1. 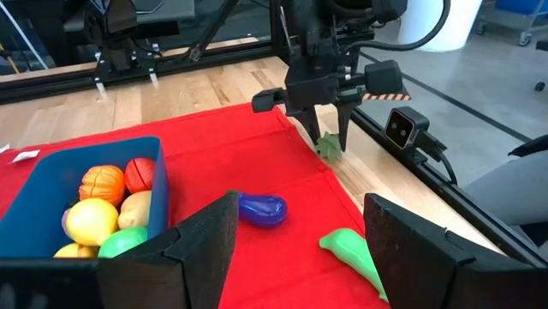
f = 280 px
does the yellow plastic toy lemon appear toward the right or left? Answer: left
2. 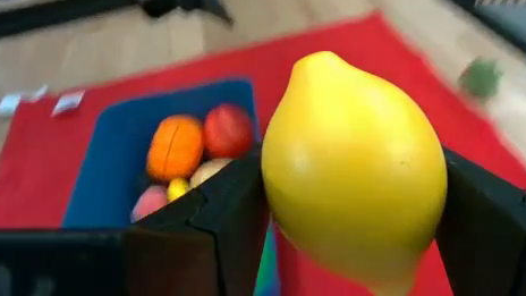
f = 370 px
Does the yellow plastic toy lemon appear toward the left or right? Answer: right
